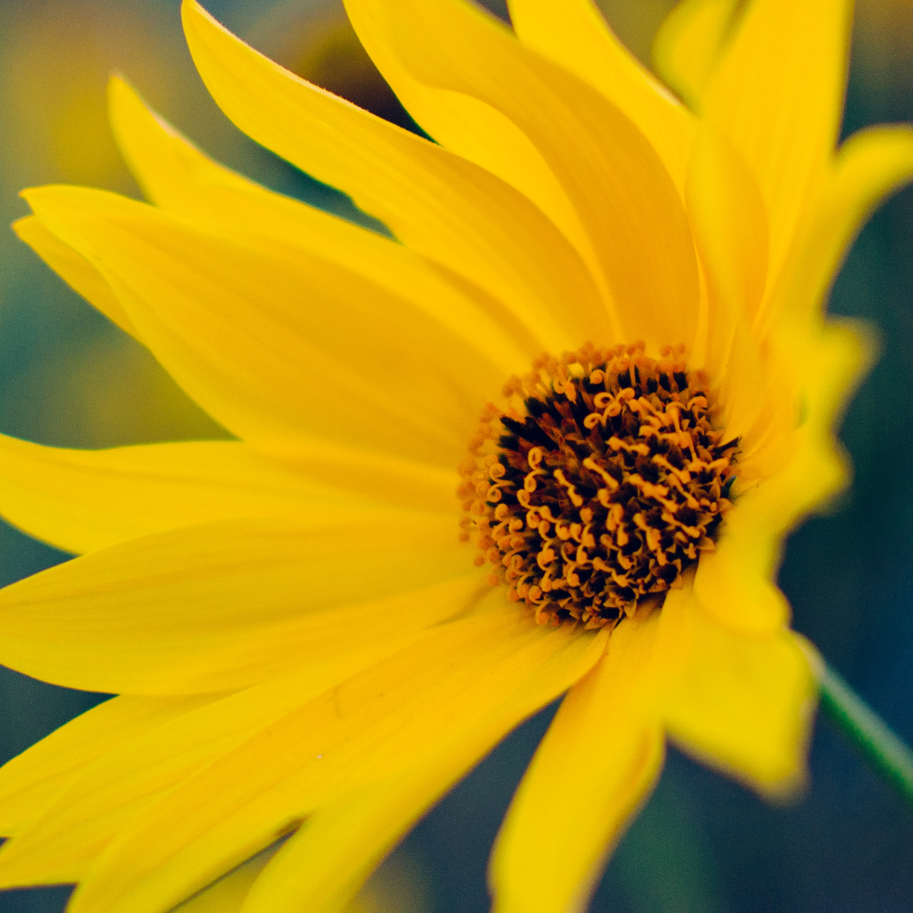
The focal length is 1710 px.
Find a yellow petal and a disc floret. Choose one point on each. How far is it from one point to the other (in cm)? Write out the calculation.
Yellow petal: pixel (214, 598), depth ≈ 9.3 cm
Disc floret: pixel (597, 483), depth ≈ 9.5 cm
Offset in the image plane ≈ 2.2 cm
Depth offset = 9.5 - 9.3 = 0.2 cm
Distance = √(offset in the image plane² + depth offset²) = √(2.2² + 0.2²) = 2.2 cm
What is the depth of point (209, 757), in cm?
8.6
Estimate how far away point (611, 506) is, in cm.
9.6
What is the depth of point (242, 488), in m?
0.095
